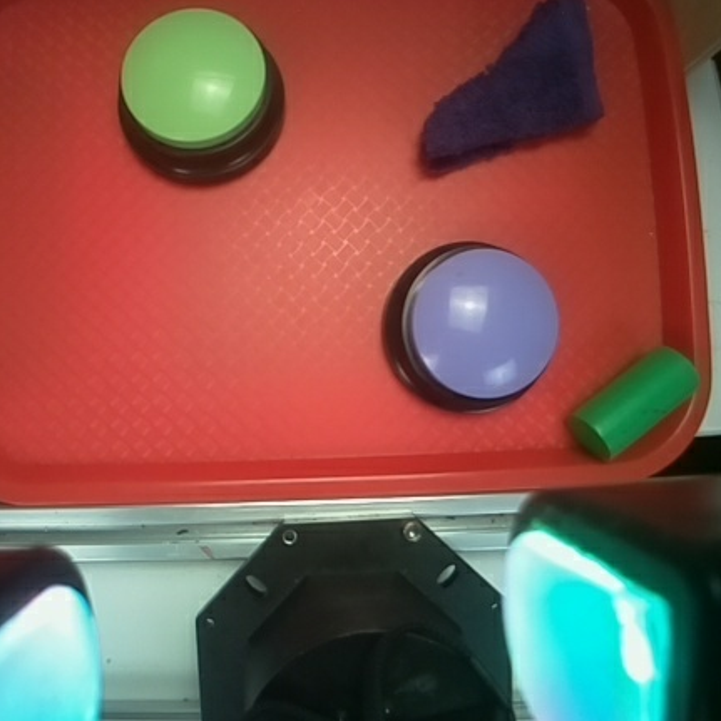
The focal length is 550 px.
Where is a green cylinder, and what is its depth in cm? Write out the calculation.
Location: (634, 400)
Endpoints: (580, 446), (690, 360)
Size in the image = √((690 − 580)² + (446 − 360)²) = 140 px
True size ≈ 7.1 cm
Distance = focal length × true size / size in the image = 550 × 7.1 / 140 = 27.9 cm
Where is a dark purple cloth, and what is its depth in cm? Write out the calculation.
Location: (517, 81)
Endpoints: (489, 65), (560, 137)
Size in the image = √((560 − 489)² + (137 − 65)²) = 101 px
True size ≈ 5.4 cm
Distance = focal length × true size / size in the image = 550 × 5.4 / 101 = 29.4 cm
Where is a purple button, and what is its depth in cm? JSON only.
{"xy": [475, 327], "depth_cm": 26.1}
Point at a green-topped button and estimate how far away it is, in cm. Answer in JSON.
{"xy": [201, 89], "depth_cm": 25.6}
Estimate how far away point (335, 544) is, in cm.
26.6
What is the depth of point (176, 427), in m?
0.287
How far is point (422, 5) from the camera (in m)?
0.296
